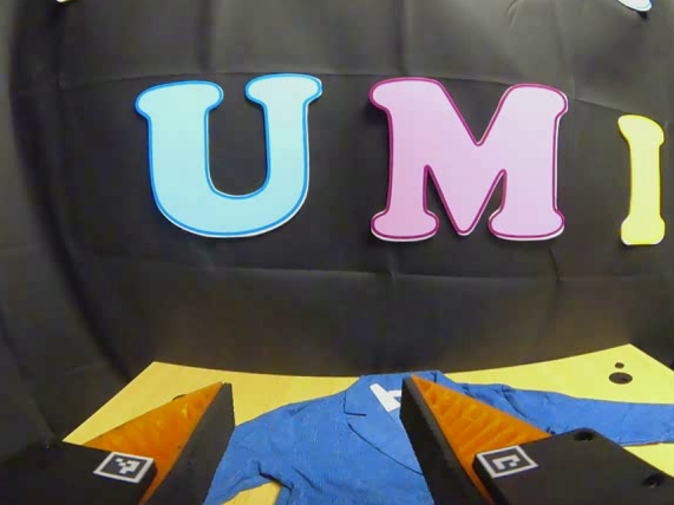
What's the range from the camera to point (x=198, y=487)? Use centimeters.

9.2 centimeters

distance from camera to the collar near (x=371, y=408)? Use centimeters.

59.6 centimeters

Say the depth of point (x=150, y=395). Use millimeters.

620 millimeters

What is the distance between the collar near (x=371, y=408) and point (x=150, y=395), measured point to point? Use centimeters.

41.5 centimeters

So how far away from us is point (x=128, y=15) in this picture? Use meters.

0.533 meters

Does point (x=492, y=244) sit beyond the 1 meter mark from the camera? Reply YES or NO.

NO

